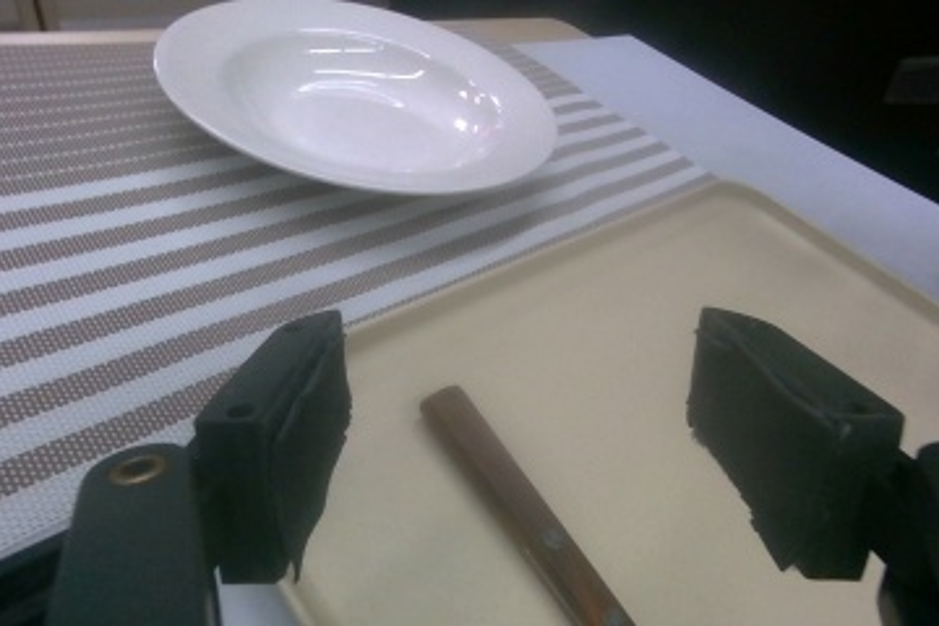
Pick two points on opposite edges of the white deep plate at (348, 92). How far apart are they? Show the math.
Real span ≈ 20.6 cm
Edges: (156, 46), (551, 145)
Apparent span = √((551 − 156)² + (145 − 46)²) = 407 px
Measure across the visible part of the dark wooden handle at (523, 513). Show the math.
Real span ≈ 1.4 cm
Edges: (507, 526), (543, 500)
Apparent span = √((543 − 507)² + (526 − 500)²) = 44 px
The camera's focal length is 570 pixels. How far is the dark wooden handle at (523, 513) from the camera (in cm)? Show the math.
Depth = focal length × real span ÷ apparent span = 570 × 1.4 ÷ 44 = 18.1 cm
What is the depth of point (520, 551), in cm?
17.6
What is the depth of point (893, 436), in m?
0.066
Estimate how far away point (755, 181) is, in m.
0.429
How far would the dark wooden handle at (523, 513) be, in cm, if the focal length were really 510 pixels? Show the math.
Depth = focal length × real span ÷ apparent span = 510 × 1.4 ÷ 44 = 16.2 cm
